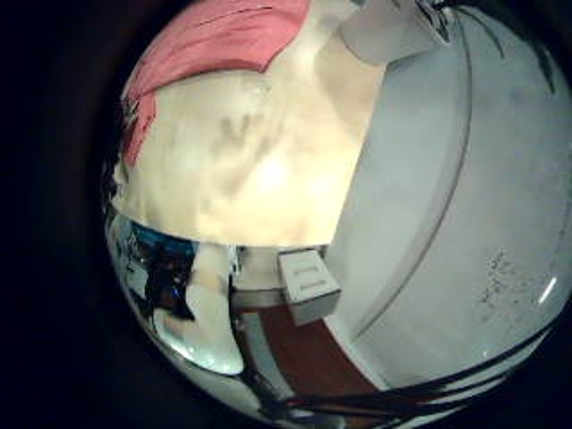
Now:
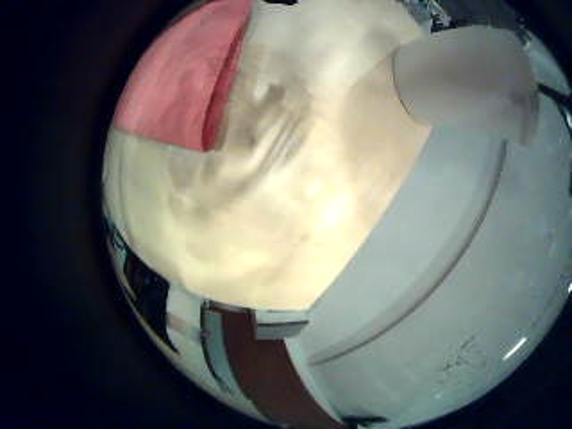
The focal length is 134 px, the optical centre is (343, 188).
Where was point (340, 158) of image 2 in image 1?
[321, 92]
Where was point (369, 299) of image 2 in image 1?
[387, 247]
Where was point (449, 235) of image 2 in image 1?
[441, 164]
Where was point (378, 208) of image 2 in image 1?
[359, 128]
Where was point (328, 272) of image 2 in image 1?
[336, 191]
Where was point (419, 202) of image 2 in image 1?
[408, 146]
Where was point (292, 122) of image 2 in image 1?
[288, 76]
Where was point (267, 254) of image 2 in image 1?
[284, 170]
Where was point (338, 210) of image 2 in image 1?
[329, 128]
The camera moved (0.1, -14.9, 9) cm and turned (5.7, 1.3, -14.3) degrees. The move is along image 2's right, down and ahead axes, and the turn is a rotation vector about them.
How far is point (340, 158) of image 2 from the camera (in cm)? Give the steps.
Match in image 1: (321, 92)
Lens distortion: too large to triangulate
Estimated depth ≈ 18.4 cm
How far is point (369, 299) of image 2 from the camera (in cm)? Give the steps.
Match in image 1: (387, 247)
Lens distortion: too large to triangulate
Estimated depth ≈ 61.6 cm
